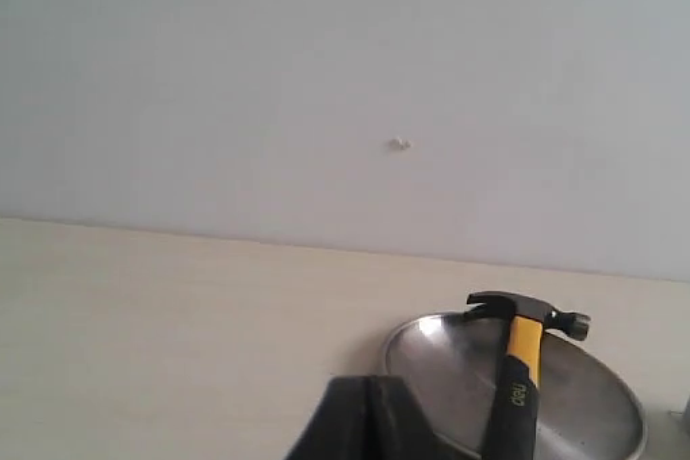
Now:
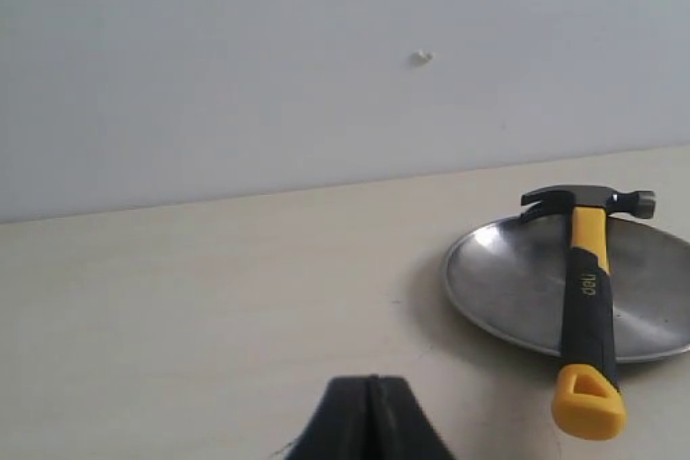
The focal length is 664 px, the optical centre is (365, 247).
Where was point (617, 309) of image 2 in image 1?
[540, 423]
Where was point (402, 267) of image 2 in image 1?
[343, 340]
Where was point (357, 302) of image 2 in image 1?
[294, 367]
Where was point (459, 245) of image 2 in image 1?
[402, 330]
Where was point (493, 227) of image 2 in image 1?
[437, 319]
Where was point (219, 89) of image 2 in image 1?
[201, 132]
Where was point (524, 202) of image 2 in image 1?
[469, 301]
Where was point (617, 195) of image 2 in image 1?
[556, 312]
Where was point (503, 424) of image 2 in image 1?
out of view
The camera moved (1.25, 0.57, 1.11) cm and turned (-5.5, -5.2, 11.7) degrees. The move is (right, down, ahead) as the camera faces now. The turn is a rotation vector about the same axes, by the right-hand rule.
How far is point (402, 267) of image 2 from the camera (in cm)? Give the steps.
Match in image 1: (343, 340)
Lens distortion: small
Without the rotation = (343, 340) rotated by (5.5, 5.2, -11.7) degrees = (416, 273)
Shift in x = 416 − 402 = 14 px
Pixels from centre = 416 − 365 = 51 px
Depth = (focal length × move right − pixels from centre × move ahead) / shift = (664 × 1.25 − 51 × 1.11) / 14 = (830 − 56.61) / 14 = 773.39 / 14 = 55.2 cm
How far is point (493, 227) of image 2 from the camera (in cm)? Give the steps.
Match in image 1: (437, 319)
Lens distortion: small
Without the rotation = (437, 319) rotated by (5.5, 5.2, -11.7) degrees = (505, 234)
Shift in x = 505 − 493 = 12 px
Pixels from centre = 505 − 365 = 140 px
Depth = (focal length × move right − pixels from centre × move ahead) / shift = (664 × 1.25 − 140 × 1.11) / 12 = (830 − 155.4) / 12 = 674.6 / 12 = 56.2 cm
